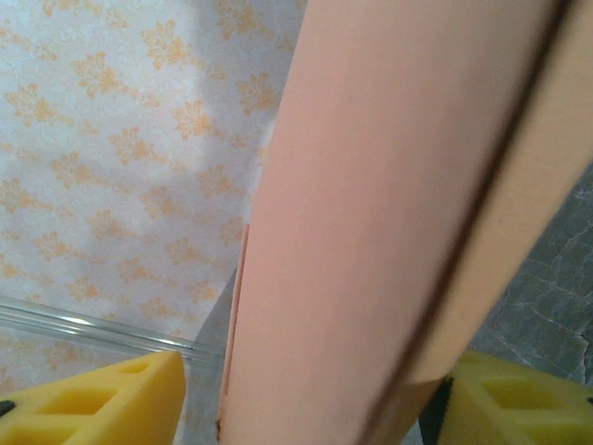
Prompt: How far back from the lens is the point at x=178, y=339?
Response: 71.3cm

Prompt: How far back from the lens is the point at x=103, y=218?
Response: 55.6cm

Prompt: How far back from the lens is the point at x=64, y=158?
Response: 50.0cm

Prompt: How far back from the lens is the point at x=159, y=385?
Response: 7.9cm

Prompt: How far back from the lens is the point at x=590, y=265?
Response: 15.4cm

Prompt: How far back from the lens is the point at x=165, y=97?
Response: 47.3cm

